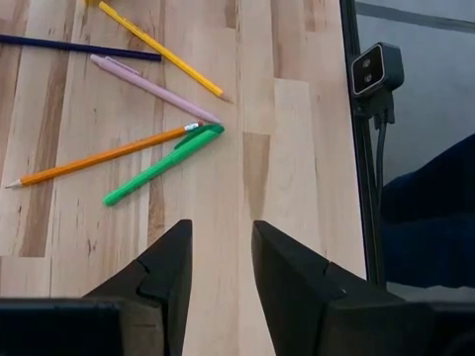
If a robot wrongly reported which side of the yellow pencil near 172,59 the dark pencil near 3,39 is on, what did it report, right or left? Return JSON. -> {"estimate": "right"}
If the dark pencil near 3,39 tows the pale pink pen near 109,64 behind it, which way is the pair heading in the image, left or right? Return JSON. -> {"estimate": "left"}
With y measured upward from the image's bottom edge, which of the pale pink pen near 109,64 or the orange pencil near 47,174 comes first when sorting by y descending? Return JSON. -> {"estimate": "the pale pink pen"}
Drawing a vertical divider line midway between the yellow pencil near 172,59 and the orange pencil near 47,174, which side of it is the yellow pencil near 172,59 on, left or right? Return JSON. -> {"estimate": "right"}
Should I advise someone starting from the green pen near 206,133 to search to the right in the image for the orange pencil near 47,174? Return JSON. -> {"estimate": "no"}
